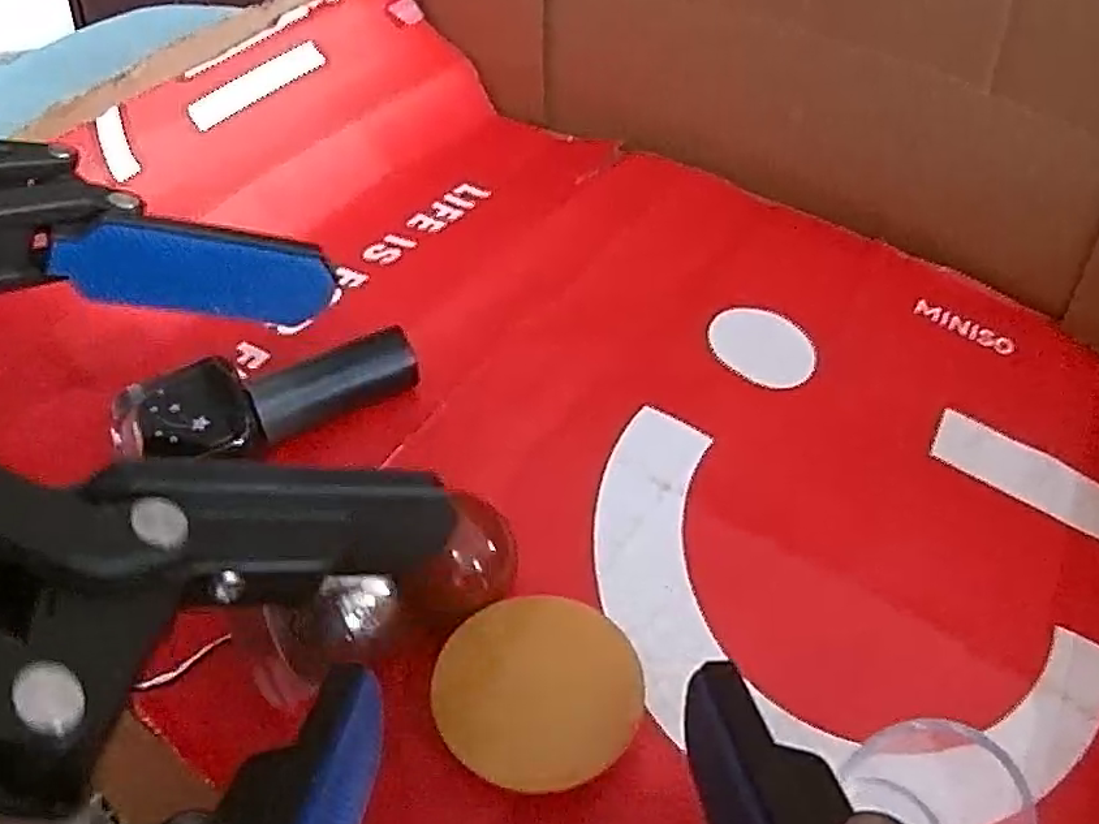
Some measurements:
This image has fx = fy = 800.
1. Tracing a straight line with your finger from the dark red round cap near column 475, row 557 toward the black nail polish bottle near column 255, row 397, do you move right or left?
left
2. With a dark bar growing down from the image's top, would the dark red round cap near column 475, row 557 stay uncovered longer than the black nail polish bottle near column 255, row 397?
yes
3. Turned a quarter turn counterclockwise, would the orange ball sit above the black nail polish bottle near column 255, row 397 in the picture?
yes
